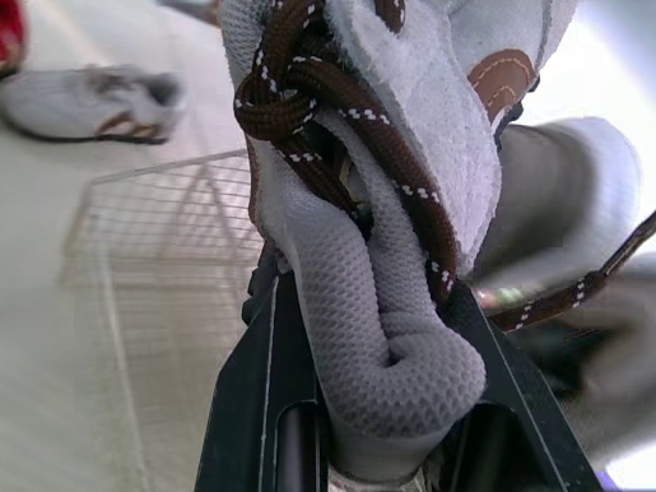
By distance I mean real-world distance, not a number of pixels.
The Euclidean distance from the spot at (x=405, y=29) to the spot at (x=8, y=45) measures 46.0 cm.
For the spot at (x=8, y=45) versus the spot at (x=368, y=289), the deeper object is the spot at (x=8, y=45).
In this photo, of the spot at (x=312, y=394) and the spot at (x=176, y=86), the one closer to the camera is the spot at (x=312, y=394).
